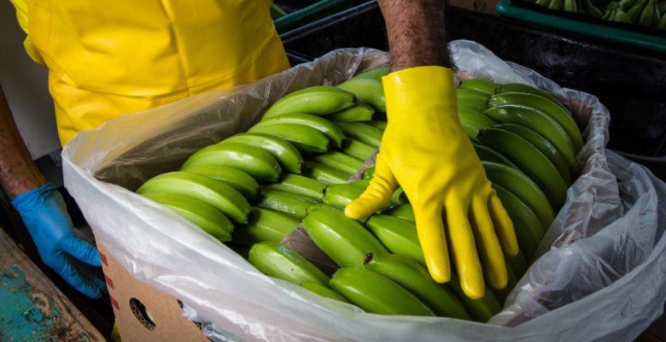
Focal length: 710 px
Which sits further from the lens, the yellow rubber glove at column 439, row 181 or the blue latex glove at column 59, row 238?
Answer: The blue latex glove.
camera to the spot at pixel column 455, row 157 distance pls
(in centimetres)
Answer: About 77.3 cm.
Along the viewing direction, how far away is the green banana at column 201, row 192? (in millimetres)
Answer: About 836 mm.
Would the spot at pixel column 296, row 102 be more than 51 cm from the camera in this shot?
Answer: Yes.
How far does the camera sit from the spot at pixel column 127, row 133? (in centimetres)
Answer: About 95.3 cm.
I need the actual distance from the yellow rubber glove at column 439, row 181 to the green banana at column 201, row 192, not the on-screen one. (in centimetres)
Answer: About 28.1 cm.
